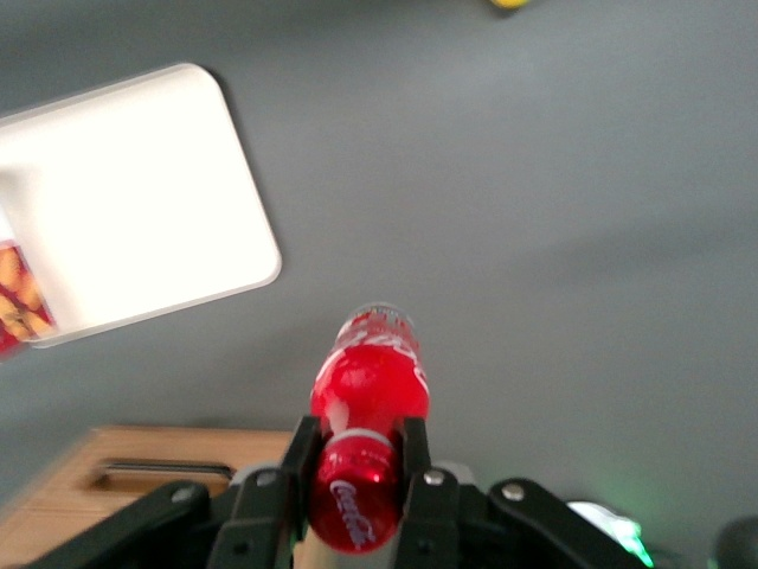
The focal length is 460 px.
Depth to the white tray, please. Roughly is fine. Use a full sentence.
The depth of the white tray is 55 cm.
